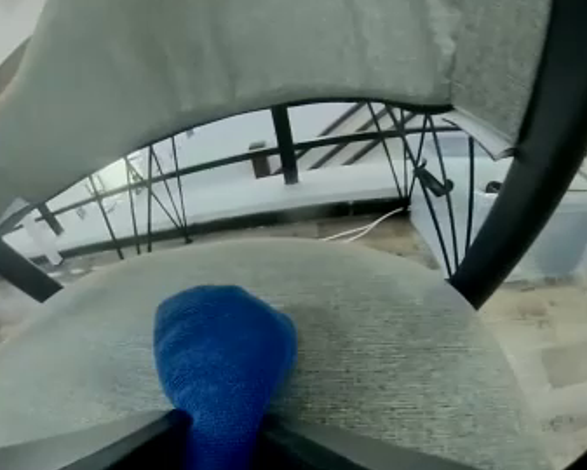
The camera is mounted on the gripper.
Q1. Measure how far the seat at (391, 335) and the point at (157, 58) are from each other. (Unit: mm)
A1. Approximately 313 mm.

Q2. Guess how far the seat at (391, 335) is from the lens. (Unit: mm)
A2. Approximately 133 mm.

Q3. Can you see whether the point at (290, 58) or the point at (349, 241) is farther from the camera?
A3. The point at (349, 241).

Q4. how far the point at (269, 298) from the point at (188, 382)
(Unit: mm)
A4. Approximately 85 mm.

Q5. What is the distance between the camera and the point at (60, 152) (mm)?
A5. Approximately 222 mm.

